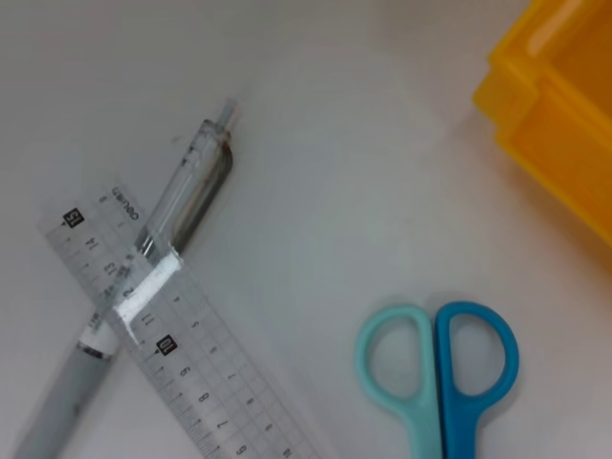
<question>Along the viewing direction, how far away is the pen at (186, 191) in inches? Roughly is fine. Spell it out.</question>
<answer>Eight inches</answer>
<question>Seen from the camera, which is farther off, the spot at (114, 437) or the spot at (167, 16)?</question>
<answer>The spot at (167, 16)</answer>
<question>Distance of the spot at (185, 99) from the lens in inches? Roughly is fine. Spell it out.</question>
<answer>Eight inches</answer>
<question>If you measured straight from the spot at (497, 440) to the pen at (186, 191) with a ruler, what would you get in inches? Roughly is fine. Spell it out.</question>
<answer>Five inches</answer>
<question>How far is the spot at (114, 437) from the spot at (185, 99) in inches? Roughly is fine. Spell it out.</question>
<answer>Four inches</answer>
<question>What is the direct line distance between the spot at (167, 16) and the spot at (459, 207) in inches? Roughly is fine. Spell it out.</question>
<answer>Five inches</answer>
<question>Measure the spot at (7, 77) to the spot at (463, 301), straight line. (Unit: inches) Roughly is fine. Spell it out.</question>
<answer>Seven inches</answer>
